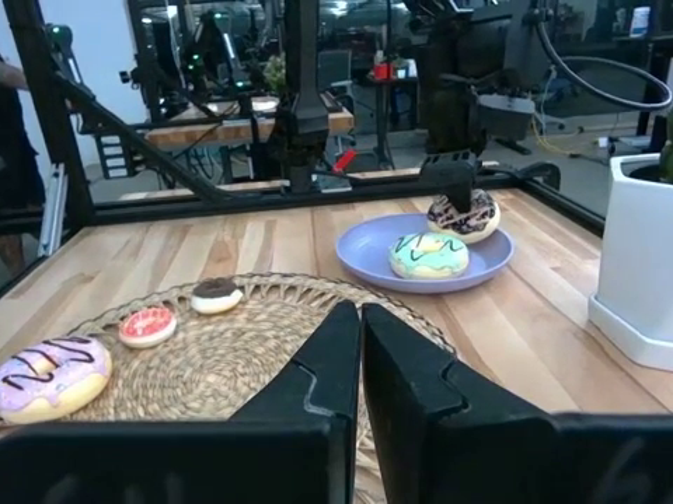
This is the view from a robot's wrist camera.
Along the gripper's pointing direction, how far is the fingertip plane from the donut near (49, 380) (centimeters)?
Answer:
~17.5cm
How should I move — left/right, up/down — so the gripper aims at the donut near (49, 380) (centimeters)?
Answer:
left: 20.8cm, down: 14.3cm
